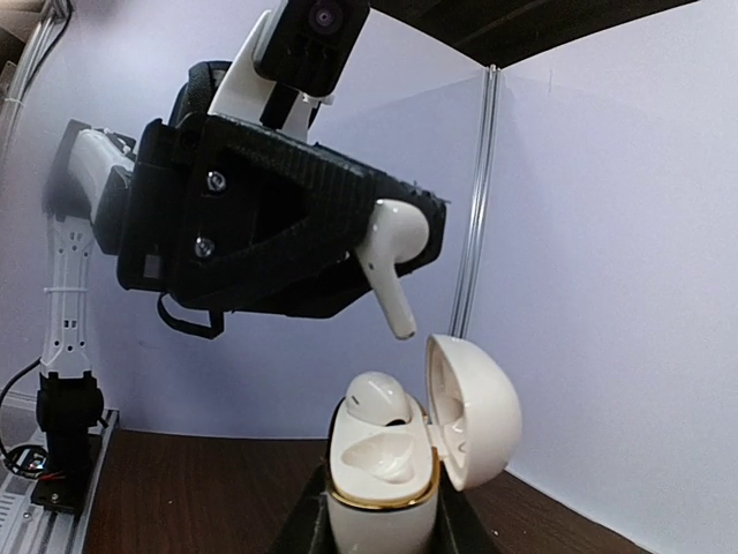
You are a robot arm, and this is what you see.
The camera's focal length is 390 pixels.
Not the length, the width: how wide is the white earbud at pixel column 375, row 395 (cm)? 1.4
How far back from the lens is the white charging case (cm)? 6.5
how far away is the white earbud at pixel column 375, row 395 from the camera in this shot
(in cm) 8.3
